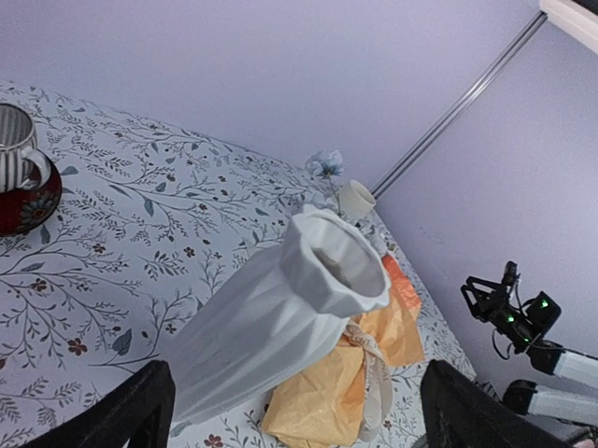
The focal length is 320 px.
In the photo, does the vase at column 278, row 315 lie right or left of the red saucer at column 25, row 209?

right

Direction in the image for moving the red saucer at column 25, row 209 to the vase at column 278, row 315? Answer up or down.

down

Okay, so there's the red saucer at column 25, row 209. Is the vase at column 278, row 315 closer to the camera than that, or farther?

closer

